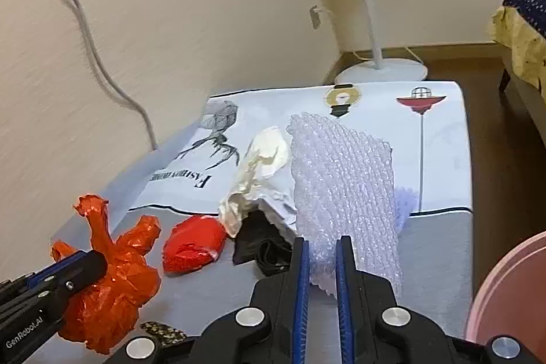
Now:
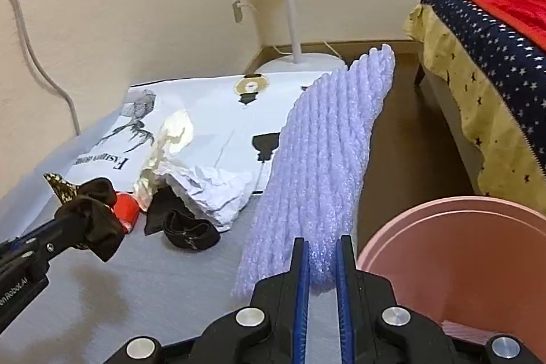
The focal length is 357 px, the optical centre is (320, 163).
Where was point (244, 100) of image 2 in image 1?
[335, 113]
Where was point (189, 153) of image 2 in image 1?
[284, 175]
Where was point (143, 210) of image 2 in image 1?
[231, 236]
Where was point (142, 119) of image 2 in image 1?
[224, 132]
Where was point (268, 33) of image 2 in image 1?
[347, 39]
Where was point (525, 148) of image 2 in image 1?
out of view
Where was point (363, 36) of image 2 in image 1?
[444, 40]
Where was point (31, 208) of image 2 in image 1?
hidden
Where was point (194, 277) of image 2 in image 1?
hidden
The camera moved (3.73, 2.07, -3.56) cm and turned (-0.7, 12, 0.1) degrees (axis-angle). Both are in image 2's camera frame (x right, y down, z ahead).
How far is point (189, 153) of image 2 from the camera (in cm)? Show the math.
Same point in image 1: (284, 175)
Lens distortion: too large to triangulate
Depth by eye ≈ 49.5 cm
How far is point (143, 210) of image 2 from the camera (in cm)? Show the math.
Same point in image 1: (231, 236)
Lens distortion: too large to triangulate
Depth by eye ≈ 39.9 cm
